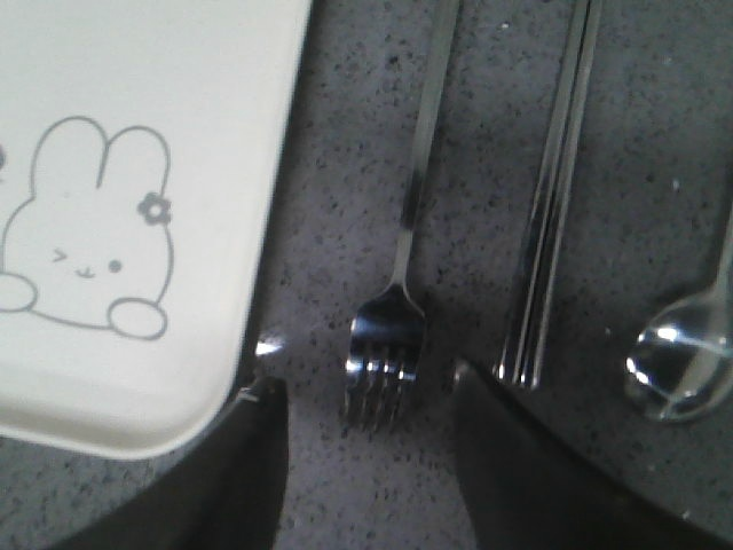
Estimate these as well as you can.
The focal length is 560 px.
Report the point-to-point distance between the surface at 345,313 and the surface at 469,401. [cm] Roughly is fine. 10 centimetres.
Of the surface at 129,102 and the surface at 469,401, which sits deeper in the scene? The surface at 129,102.
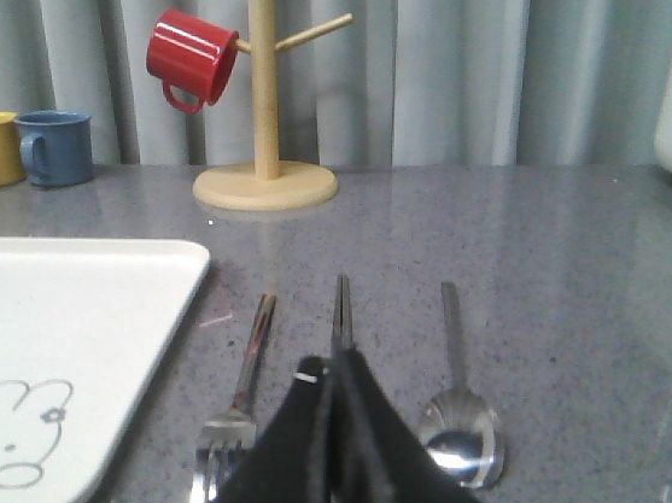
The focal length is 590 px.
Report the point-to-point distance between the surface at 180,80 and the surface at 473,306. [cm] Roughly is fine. 35 centimetres.
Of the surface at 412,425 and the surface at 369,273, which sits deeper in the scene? The surface at 369,273.
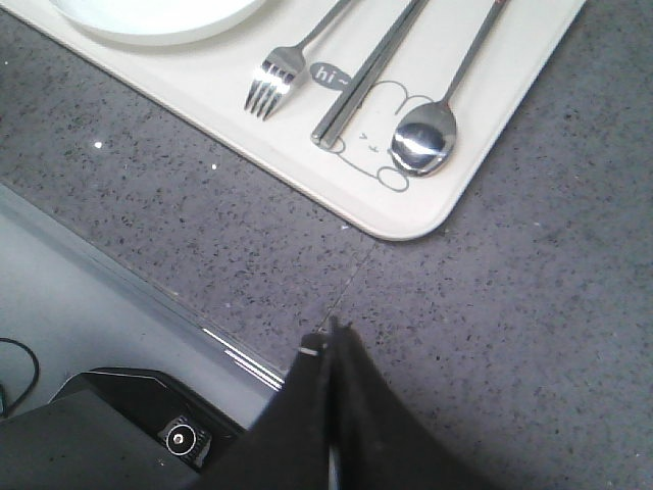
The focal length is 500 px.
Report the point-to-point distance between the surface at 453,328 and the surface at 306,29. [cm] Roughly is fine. 22 centimetres.
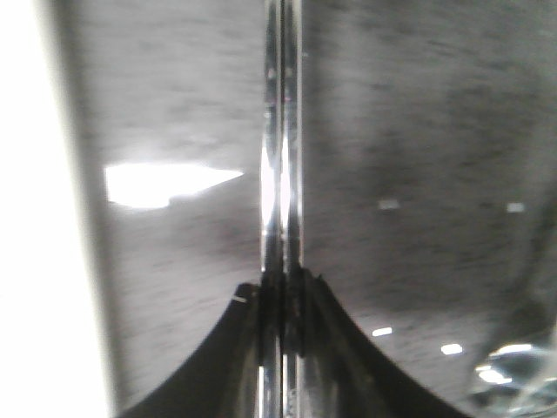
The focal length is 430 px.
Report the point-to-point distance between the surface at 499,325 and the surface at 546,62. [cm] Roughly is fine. 8 centimetres.
